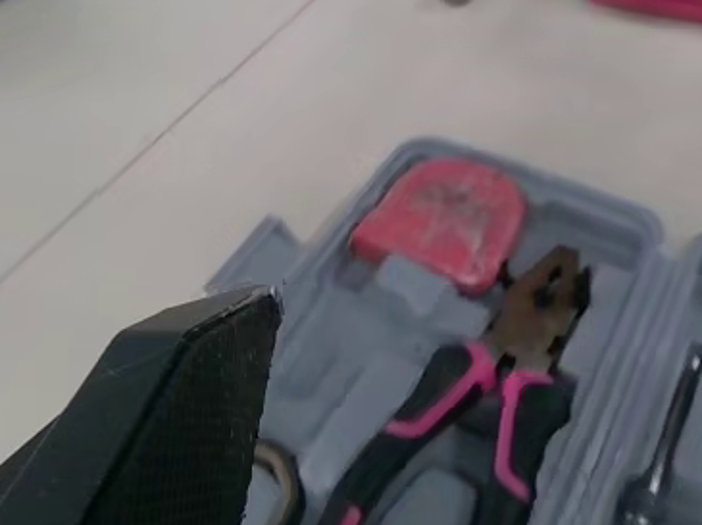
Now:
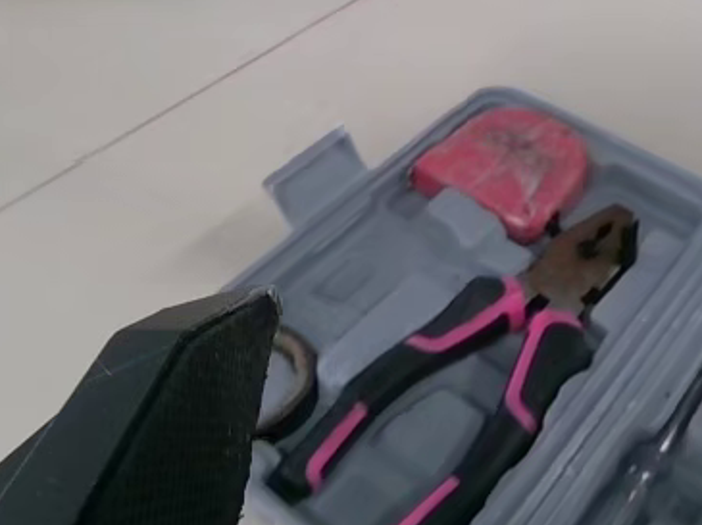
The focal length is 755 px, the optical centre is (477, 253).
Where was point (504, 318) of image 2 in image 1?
[477, 386]
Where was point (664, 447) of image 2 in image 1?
[654, 487]
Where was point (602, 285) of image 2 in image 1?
[564, 332]
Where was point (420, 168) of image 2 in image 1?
[359, 237]
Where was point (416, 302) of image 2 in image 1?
[385, 384]
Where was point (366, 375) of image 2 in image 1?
[352, 475]
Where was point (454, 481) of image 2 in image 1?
out of view
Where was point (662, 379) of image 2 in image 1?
[641, 421]
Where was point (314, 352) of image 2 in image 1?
[293, 455]
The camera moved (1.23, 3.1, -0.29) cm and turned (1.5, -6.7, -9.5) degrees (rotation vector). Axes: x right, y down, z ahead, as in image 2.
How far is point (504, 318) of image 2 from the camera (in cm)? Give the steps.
In image 1: (477, 386)
Lens distortion: small
Corrected for the turn = (477, 386) rotated by (-1.5, 6.7, 9.5) degrees = (542, 413)
Parallax in y = 413 − 318 = 95 px
Pixels from centre = 413 − 253 = 160 px
Depth = (focal length × move down − pixels from centre × move ahead) / parallax = (755 × 3.1 − 160 × (-0.29)) / 95 = (2340.5 − (-46.4)) / 95 = 2386.9 / 95 = 25.1 cm
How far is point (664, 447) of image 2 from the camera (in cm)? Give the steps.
In image 1: (654, 487)
Lens distortion: small
Corrected for the turn = (654, 487) rotated by (-1.5, 6.7, 9.5) degrees = (707, 551)
Parallax in y = 551 − 447 = 104 px
Pixels from centre = 551 − 253 = 298 px
Depth = (focal length × move down − pixels from centre × move ahead) / parallax = (755 × 3.1 − 298 × (-0.29)) / 104 = (2340.5 − (-86.42)) / 104 = 2426.92 / 104 = 23.3 cm
